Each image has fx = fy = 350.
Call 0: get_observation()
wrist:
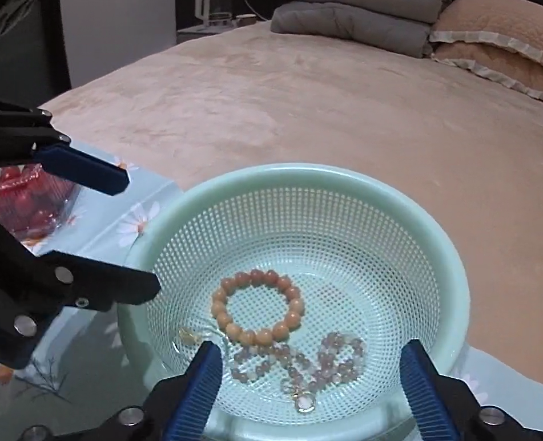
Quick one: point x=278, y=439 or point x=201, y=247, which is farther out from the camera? It would be point x=201, y=247.
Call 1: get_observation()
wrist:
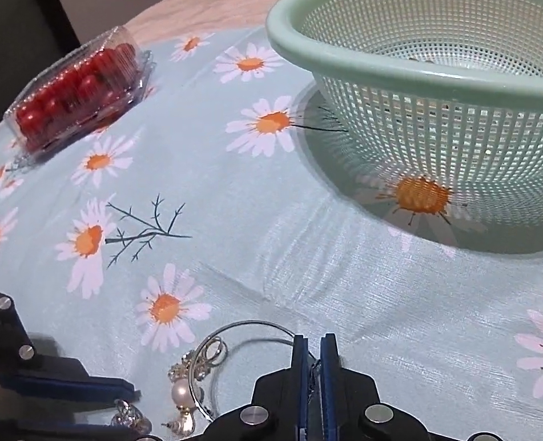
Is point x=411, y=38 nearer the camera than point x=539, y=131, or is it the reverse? Point x=539, y=131 is closer to the camera.
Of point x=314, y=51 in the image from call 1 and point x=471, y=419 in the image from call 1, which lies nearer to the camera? Going with point x=471, y=419 in the image from call 1.
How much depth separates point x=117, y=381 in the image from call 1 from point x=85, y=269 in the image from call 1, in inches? Roughly 2.0 inches farther from the camera.
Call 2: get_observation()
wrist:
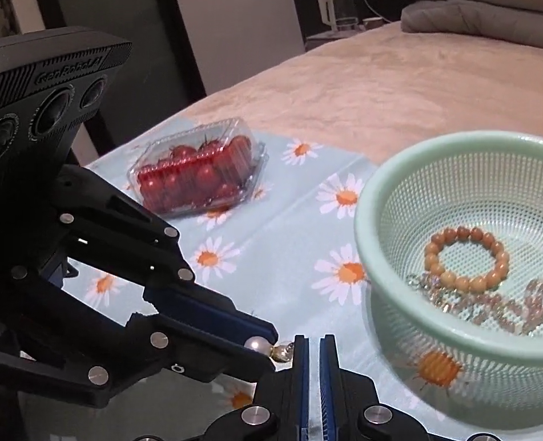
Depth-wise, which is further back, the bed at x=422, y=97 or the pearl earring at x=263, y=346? The bed lies farther out.
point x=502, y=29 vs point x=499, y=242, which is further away Point x=502, y=29, by depth.
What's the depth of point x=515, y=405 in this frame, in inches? About 5.9 inches.
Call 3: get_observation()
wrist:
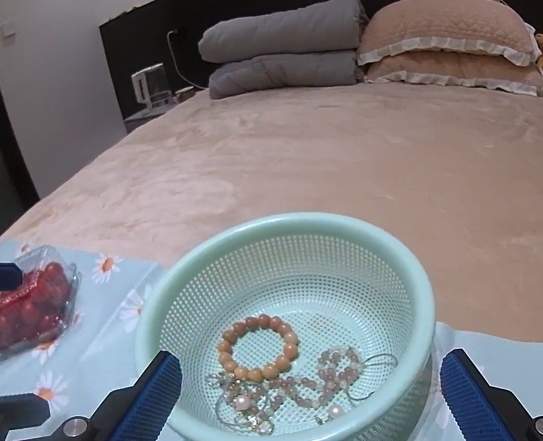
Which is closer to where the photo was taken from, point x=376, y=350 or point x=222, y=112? Point x=376, y=350.
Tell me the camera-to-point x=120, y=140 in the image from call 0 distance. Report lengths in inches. It's 19.2 inches away.
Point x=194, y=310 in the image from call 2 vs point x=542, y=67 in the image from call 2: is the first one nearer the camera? yes
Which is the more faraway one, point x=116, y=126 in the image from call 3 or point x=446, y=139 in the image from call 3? Point x=116, y=126 in the image from call 3, I'd say.
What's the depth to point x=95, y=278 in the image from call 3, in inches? 16.6 inches, roughly.
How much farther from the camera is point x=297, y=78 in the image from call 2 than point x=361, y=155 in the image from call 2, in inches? Close to 17.1 inches.
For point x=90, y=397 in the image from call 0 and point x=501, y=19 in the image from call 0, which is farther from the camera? point x=501, y=19 in the image from call 0
